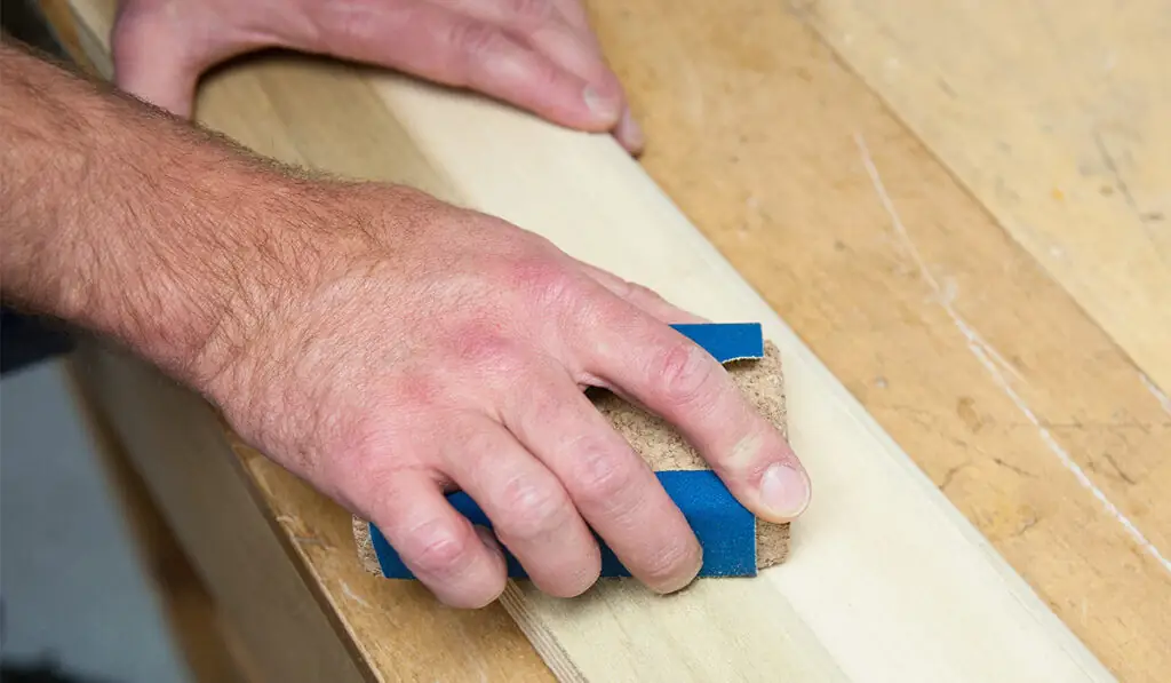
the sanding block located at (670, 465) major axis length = 11.5 cm
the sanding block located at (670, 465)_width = 6.6 cm
